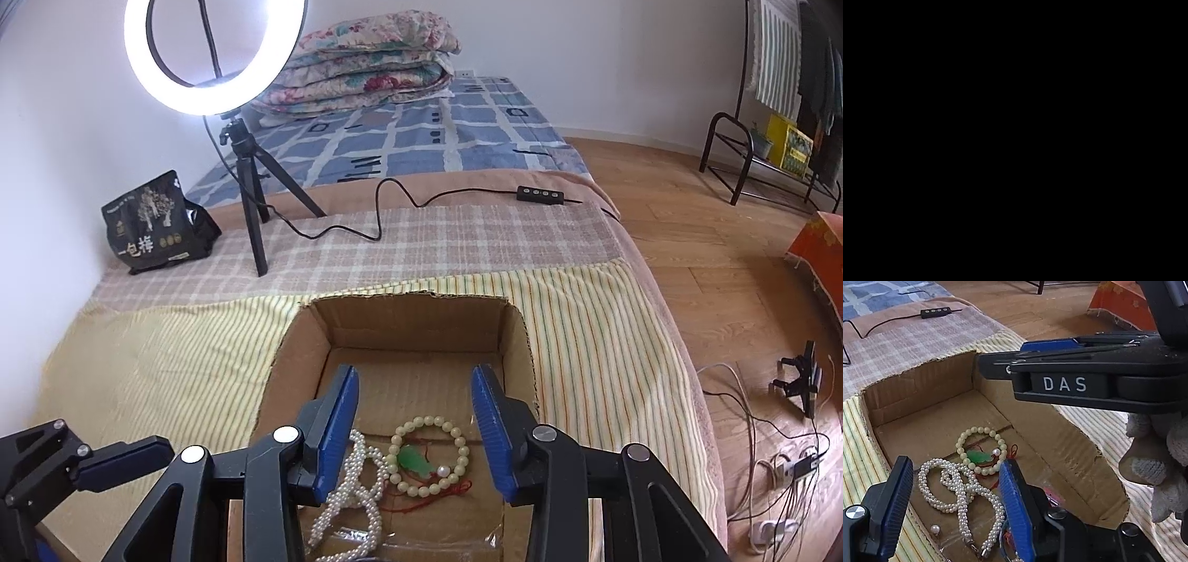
Operator: Is the spot at (917, 521) or is the loose pearl at (935, 529) the farther one from the camera?
Robot: Comparing how far the spot at (917, 521) and the loose pearl at (935, 529) are from the camera, the farther is the loose pearl at (935, 529).
Operator: hey which is further back, the shallow cardboard box at (1077, 453) or the spot at (1121, 299)
Robot: Of the shallow cardboard box at (1077, 453) and the spot at (1121, 299), the one sitting further away is the spot at (1121, 299).
Operator: Identify whichever of the spot at (1000, 338) and the spot at (1018, 539) lies farther from the camera.
Robot: Between the spot at (1018, 539) and the spot at (1000, 338), the one that lies farther from the camera is the spot at (1000, 338).
Operator: What's the z-distance of the spot at (874, 379) from the camera? Answer in cm.
Robot: The spot at (874, 379) is at a depth of 33.7cm.
Operator: How far away from the viewer does the spot at (1119, 441) sit? Answer in cm.
Robot: The z-distance from the camera to the spot at (1119, 441) is 35.5cm.
